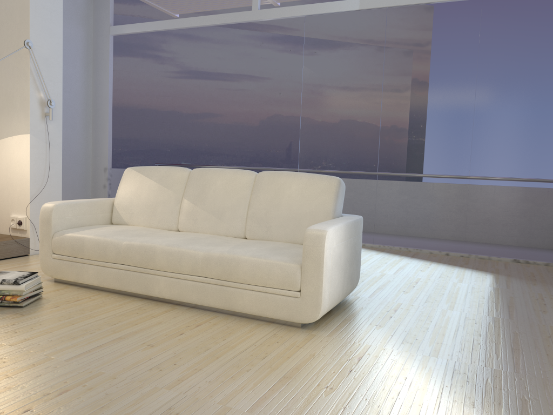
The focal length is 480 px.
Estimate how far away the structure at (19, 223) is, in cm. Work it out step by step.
Endpoints: (10, 223), (27, 223)
Physical size ≈ 14.8 cm
Size in pixels = 27 - 10 = 17 px
Depth = focal length * physical size / size in pixels = 480 * 14.8 / 17 = 417.9 cm
